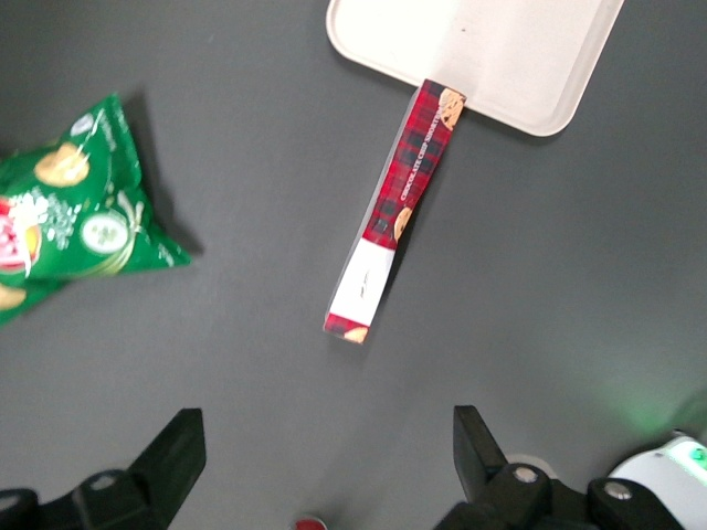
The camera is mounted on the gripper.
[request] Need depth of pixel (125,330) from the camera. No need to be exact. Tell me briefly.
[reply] Pixel (125,330) sits 462mm from the camera.
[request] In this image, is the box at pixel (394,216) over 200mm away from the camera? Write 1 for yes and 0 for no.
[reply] 1
